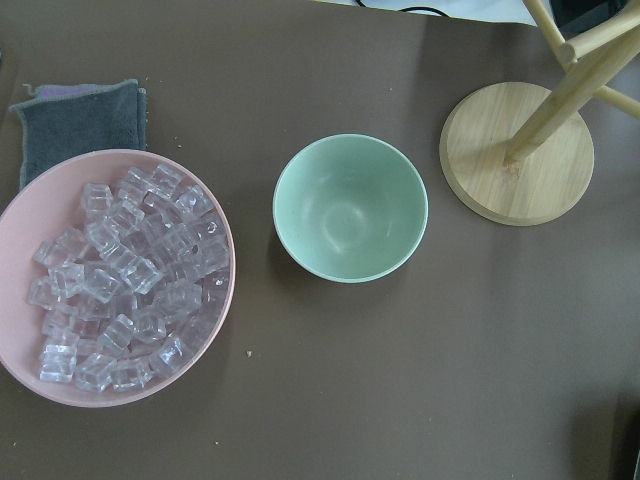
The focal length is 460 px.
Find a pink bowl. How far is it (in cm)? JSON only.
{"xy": [43, 209], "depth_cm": 38.4}
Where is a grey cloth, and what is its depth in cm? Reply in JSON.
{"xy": [72, 120], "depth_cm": 47.8}
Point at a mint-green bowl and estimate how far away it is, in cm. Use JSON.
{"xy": [352, 205], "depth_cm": 44.7}
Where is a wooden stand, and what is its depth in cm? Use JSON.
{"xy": [516, 147], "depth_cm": 43.5}
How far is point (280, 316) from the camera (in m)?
0.44
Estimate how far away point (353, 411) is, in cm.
41.8
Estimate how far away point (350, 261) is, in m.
0.43
